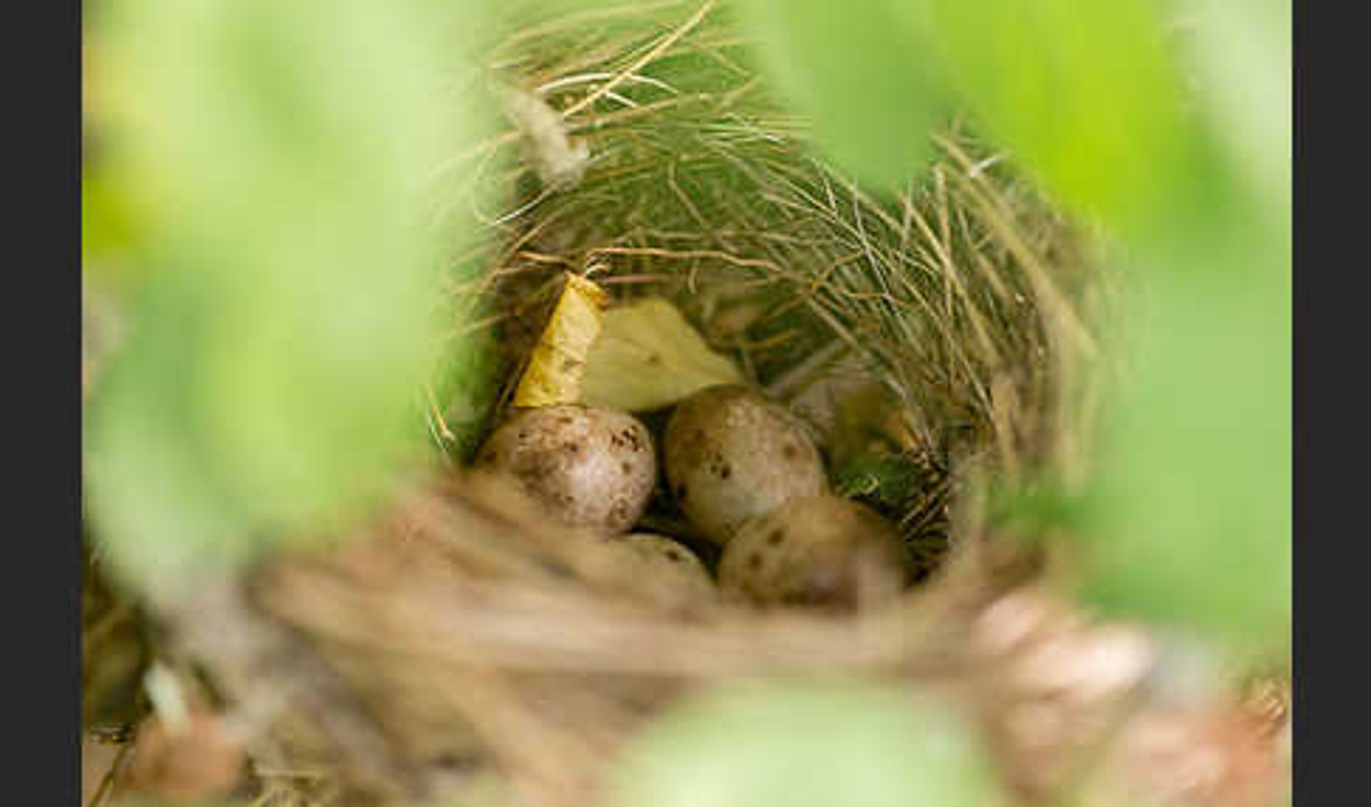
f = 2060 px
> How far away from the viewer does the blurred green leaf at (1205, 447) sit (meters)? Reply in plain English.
The z-distance from the camera to the blurred green leaf at (1205, 447) is 0.167 meters.
